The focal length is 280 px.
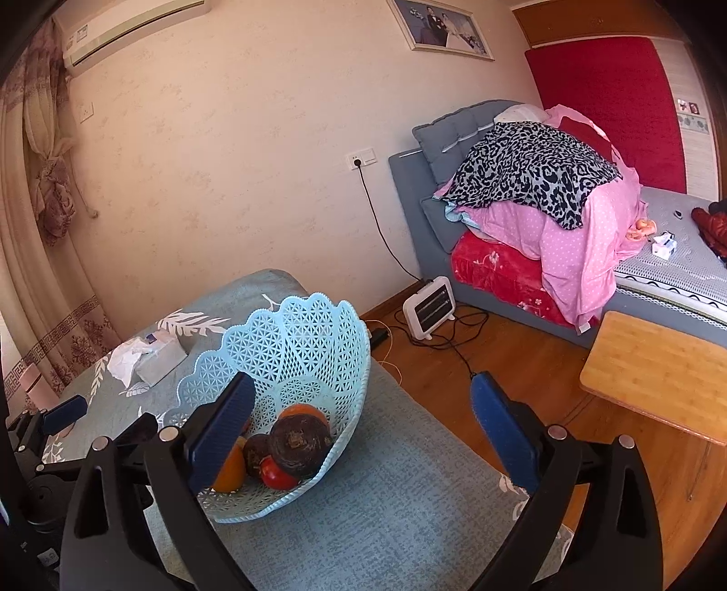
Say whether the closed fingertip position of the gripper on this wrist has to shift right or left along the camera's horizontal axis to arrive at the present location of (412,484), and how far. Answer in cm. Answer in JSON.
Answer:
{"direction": "right", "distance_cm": 3.0}

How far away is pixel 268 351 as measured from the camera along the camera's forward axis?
0.927ft

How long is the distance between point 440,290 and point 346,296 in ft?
1.692

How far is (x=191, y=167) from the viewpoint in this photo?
1.009 m

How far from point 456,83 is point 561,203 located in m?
1.505

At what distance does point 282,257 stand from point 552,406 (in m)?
1.355

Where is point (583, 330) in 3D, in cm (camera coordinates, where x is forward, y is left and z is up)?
(80.8, -84.8, -12.2)

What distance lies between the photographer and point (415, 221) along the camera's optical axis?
1546 millimetres

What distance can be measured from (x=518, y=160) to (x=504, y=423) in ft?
4.248

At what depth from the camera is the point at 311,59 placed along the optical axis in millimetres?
1094

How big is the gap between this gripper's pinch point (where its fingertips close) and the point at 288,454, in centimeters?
7.0

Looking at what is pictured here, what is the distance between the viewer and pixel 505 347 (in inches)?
44.82

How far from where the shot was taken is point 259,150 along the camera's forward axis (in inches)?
45.02

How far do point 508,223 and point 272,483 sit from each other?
124.3 cm

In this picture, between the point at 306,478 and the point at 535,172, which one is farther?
the point at 535,172

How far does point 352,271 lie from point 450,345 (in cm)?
66.3

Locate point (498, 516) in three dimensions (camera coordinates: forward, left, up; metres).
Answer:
(0.102, -0.074, -0.117)

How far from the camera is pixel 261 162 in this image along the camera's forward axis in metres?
1.164

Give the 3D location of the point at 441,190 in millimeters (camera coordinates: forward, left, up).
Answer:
(1392, -438, 580)

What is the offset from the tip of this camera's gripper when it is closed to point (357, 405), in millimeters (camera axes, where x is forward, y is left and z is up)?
(12, 3, -20)

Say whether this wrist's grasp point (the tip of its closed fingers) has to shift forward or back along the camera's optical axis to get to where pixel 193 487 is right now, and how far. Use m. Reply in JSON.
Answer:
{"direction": "back", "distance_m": 0.074}

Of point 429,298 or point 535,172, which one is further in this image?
point 429,298

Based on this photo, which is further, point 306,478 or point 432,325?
point 432,325

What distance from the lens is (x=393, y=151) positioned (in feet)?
4.845

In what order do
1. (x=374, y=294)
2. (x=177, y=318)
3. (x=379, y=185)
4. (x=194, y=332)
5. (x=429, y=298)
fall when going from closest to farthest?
1. (x=194, y=332)
2. (x=177, y=318)
3. (x=429, y=298)
4. (x=379, y=185)
5. (x=374, y=294)

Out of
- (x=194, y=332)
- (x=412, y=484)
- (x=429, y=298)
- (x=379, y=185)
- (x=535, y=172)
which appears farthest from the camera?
(x=379, y=185)

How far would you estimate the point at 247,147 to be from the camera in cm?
111.3
